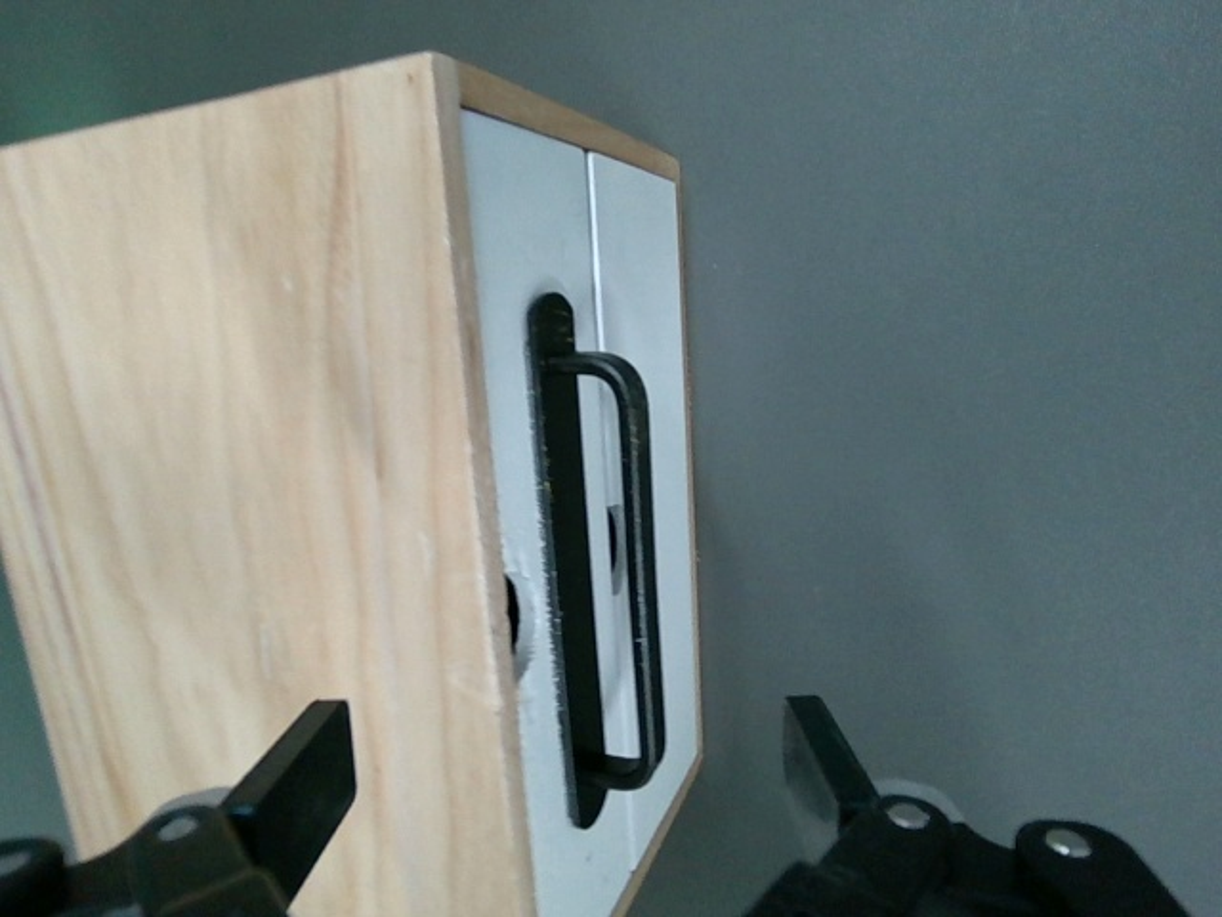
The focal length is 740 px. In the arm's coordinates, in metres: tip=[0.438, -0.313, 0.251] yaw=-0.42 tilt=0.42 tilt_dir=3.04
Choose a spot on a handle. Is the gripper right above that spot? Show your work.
Handle: at (600, 772)
Where the gripper would land: (786, 484)
Gap right in the picture ≈ -0.041 m
Gap up in the picture ≈ -0.084 m
Picture right, in the arm's axes = (cos(yaw), sin(yaw)) = (cos(-0.42), sin(-0.42)) = (0.913, -0.408)
Picture up, in the arm's axes = (-sin(yaw), cos(yaw)) = (0.408, 0.913)
Move = gap right × picture right + gap up × picture up = -0.041 × (0.913, -0.408) + (-0.084) × (0.408, 0.913) = (-0.072, -0.060) m
New position = tip + move = (0.438, -0.313) + (-0.072, -0.060) = (0.366, -0.373) m
Distance to move = √((-0.072)² + (-0.060)²) = 0.094 m
Lined up (within 0.02 m)? 0.094 ≥ 0.02, so no
